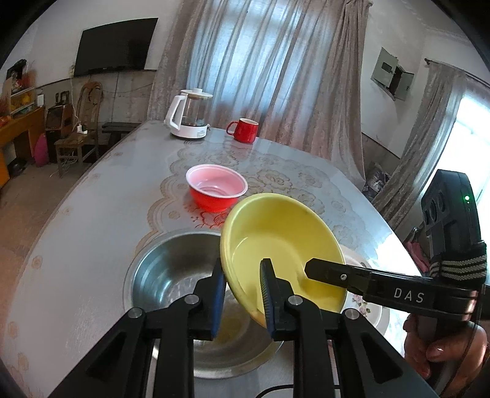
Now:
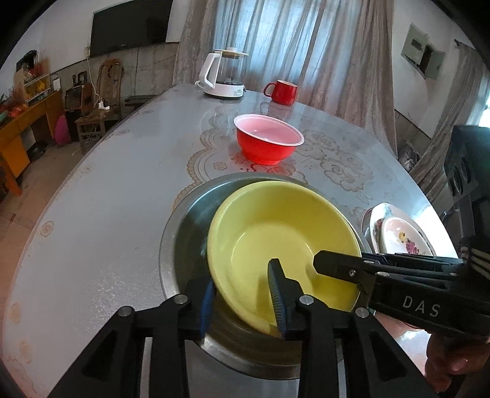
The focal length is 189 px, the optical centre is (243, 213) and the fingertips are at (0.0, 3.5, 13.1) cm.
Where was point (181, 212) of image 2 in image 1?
[137, 262]
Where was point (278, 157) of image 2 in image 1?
[224, 206]
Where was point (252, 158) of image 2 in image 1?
[202, 207]
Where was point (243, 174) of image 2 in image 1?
[189, 229]
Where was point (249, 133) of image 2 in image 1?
[196, 187]
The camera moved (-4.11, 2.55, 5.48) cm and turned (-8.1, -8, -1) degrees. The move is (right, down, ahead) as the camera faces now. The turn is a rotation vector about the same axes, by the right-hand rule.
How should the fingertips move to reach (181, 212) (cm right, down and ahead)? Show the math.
Same point in image 1: (137, 262)
Lens distortion: too large to triangulate
Depth ≈ 13.4 cm
Right of the camera ≈ -4.6 cm
Down from the camera ≈ 0.0 cm
Offset = (right, down, depth) − fingertips = (-4.6, 0.0, 13.4) − (0.0, 3.5, 13.1) = (-4.6, -3.5, 0.3) cm
If I closed now, would that point be between the fingertips? no
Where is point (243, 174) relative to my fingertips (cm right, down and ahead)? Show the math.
Same point in image 1: (189, 229)
Lens distortion: too large to triangulate
Depth ≈ 17.8 cm
Right of the camera = (x − centre x) × depth ÷ focal length = (243 − 243) × 17.8 ÷ 189 = 0.0 cm
Down from the camera = (y − centre y) × depth ÷ focal length = (174 − 213) × 17.8 ÷ 189 = -3.7 cm
Offset = (right, down, depth) − fingertips = (0.0, -3.7, 17.8) − (0.0, 3.5, 13.1) = (0.0, -7.2, 4.7) cm
If I closed now, would that point be between the fingertips? no
